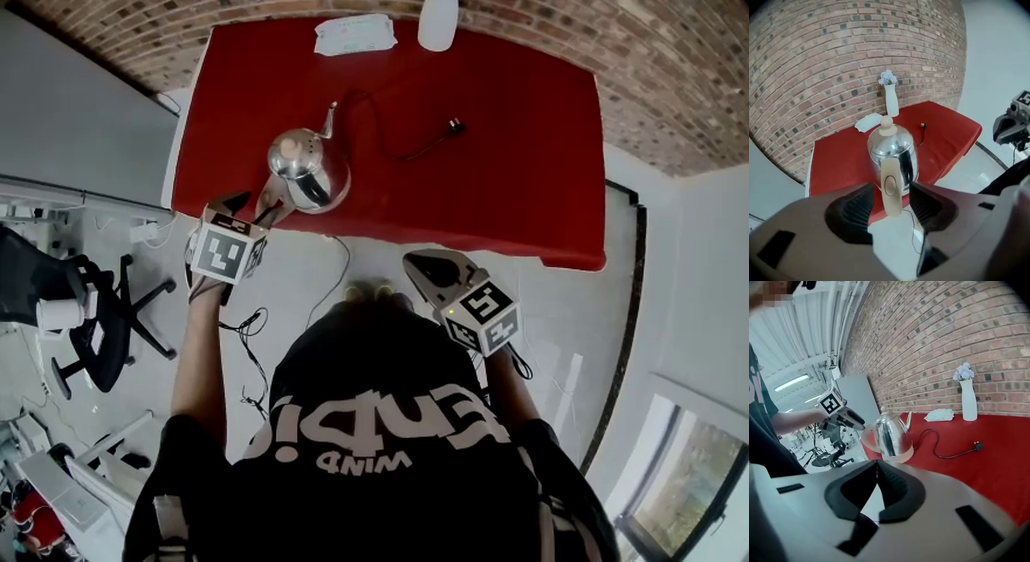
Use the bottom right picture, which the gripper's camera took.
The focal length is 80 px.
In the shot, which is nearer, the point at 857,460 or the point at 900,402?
the point at 900,402

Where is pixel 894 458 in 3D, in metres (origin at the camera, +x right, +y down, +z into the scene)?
(0.025, 0.157, 0.339)

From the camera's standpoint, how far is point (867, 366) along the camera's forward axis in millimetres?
1201

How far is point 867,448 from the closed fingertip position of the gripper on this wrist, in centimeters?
51.5

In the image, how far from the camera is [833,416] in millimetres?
238

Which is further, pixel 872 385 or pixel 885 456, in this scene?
pixel 872 385

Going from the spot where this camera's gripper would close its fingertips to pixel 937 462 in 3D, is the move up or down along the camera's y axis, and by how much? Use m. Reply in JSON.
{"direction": "down", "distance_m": 0.105}

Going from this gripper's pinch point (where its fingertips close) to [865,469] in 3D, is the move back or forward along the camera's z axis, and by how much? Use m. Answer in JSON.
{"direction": "back", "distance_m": 0.034}

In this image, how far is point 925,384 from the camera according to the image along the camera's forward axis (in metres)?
0.673

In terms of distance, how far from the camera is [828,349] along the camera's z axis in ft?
4.084

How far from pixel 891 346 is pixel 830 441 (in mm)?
1779

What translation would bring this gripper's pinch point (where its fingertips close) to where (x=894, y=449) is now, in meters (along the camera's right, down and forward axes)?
(0.044, 0.065, 0.224)

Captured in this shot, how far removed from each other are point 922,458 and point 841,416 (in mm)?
360

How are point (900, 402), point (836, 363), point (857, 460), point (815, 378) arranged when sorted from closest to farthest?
point (900, 402) → point (857, 460) → point (836, 363) → point (815, 378)

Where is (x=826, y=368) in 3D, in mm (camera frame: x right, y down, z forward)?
(-2171, -1928, 2099)

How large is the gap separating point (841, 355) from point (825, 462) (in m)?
2.958

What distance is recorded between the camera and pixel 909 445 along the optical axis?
0.347 m

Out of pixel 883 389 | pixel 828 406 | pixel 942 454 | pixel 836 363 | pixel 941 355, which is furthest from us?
pixel 836 363

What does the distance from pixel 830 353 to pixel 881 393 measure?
1845mm

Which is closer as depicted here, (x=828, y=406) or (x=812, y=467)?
(x=828, y=406)

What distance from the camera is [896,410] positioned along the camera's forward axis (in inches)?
45.05

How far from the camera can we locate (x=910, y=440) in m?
0.354

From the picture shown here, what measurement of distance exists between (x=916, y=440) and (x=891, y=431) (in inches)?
8.26

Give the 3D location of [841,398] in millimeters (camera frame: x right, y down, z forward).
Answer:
(-171, -86, 263)

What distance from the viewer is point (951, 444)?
0.332 m

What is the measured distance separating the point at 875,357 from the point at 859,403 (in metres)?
0.737

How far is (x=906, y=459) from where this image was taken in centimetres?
34.2
